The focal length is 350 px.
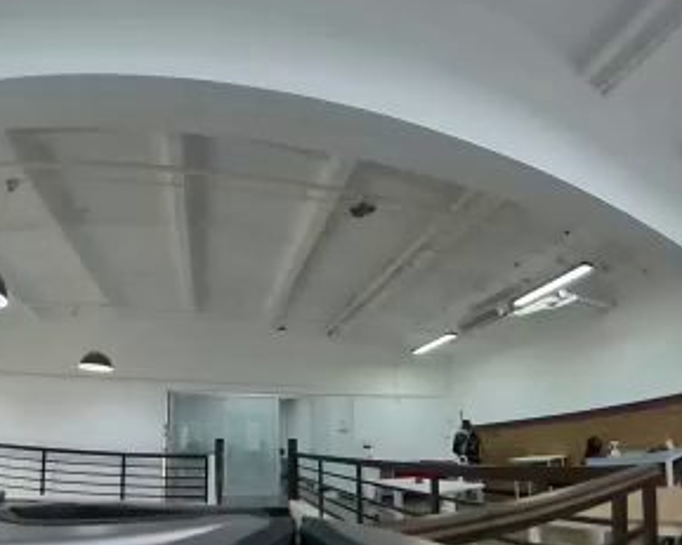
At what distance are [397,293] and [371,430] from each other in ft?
9.59

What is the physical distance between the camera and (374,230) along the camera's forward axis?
4491 mm

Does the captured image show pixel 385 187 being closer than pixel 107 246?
Yes

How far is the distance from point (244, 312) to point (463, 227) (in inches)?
170.51

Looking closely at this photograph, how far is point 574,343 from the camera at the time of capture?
5244mm

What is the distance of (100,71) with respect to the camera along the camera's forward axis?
90.6 cm

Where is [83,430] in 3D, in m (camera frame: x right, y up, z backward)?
(-4.579, -2.682, -4.940)

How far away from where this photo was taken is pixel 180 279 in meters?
5.30

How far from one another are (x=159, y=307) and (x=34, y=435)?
3.39 meters

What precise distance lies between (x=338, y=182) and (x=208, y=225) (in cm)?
179.6

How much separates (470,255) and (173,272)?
4331 millimetres

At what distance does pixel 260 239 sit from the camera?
4.67 metres

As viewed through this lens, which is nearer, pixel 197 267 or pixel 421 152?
pixel 421 152

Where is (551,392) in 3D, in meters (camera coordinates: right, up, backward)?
(3.588, -1.877, -5.439)

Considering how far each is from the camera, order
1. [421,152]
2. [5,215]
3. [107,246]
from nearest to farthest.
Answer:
[421,152] < [5,215] < [107,246]

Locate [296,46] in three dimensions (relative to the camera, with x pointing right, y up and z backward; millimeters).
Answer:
(-144, 840, -1248)

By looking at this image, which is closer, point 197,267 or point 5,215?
point 5,215

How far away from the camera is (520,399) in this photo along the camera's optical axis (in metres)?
5.96

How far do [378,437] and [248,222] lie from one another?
4.90 m

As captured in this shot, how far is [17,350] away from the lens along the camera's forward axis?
16.374ft

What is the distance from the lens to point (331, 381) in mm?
6796

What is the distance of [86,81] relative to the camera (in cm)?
91.2

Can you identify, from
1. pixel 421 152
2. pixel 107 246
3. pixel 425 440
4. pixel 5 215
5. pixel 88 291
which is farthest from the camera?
pixel 425 440
